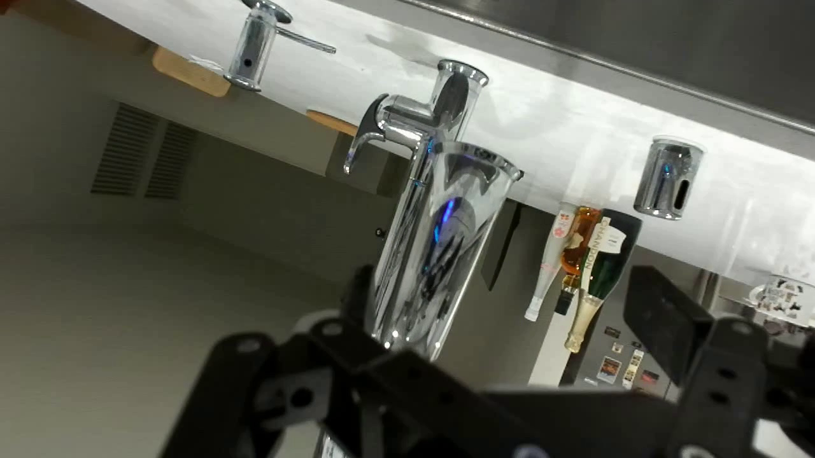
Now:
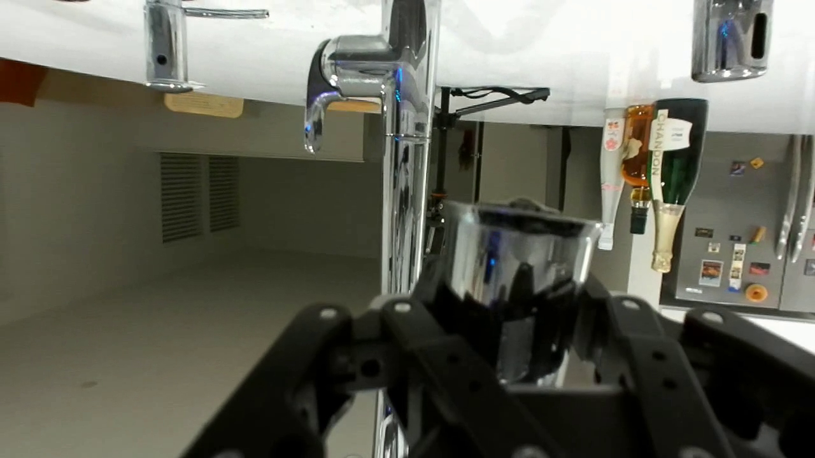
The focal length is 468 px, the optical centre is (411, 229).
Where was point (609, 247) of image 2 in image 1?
[533, 318]
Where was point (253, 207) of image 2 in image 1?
[199, 185]
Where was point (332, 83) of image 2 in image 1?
[380, 126]
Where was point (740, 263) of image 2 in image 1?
[635, 368]
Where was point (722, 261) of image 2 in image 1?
[621, 362]
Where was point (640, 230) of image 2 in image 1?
[563, 311]
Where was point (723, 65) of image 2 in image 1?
[655, 206]
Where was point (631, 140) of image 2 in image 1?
[575, 234]
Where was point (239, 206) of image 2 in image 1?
[184, 180]
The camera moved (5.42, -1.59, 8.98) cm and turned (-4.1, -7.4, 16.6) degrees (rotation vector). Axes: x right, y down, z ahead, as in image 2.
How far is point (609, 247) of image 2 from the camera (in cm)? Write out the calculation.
Same point in image 1: (533, 318)
Lens distortion: small
Corrected for the turn = (533, 318) rotated by (4.1, 7.4, -16.6) degrees = (615, 239)
Parallax in y = 239 - 247 = -8 px, too small to triangulate
Estimated depth: about 109.7 cm
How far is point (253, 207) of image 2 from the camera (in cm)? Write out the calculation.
Same point in image 1: (199, 185)
Lens distortion: small
Corrected for the turn = (199, 185) rotated by (4.1, 7.4, -16.6) degrees = (259, 206)
Parallax in x = 259 - 253 = 6 px, too small to triangulate
Estimated depth: about 798.4 cm
